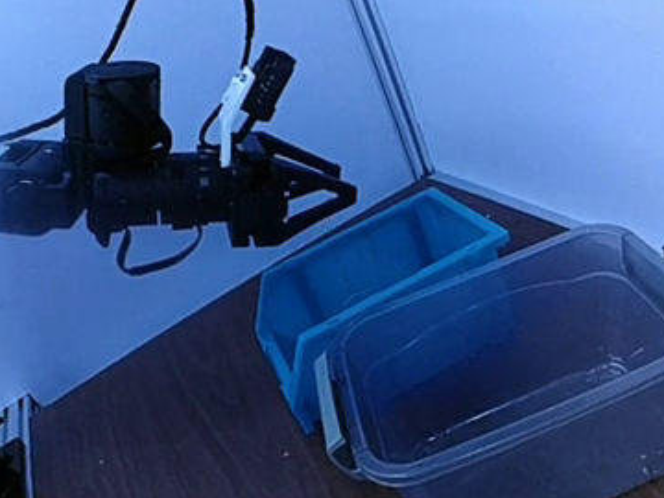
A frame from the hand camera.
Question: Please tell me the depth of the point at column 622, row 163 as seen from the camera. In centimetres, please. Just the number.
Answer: 62.2

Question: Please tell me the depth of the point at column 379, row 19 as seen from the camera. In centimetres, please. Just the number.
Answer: 91.5

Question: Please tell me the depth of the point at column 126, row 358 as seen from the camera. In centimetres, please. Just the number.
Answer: 84.1

